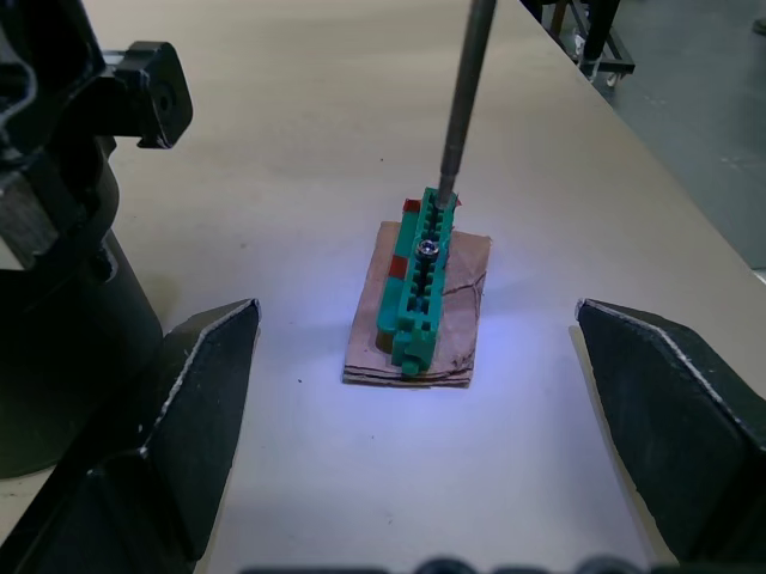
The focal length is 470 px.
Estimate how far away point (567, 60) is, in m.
0.21
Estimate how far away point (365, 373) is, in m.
0.10
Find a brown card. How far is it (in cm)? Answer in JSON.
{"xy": [368, 365], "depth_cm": 9.6}
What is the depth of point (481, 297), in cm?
11.2
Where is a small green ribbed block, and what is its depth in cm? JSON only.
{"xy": [411, 304], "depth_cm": 9.1}
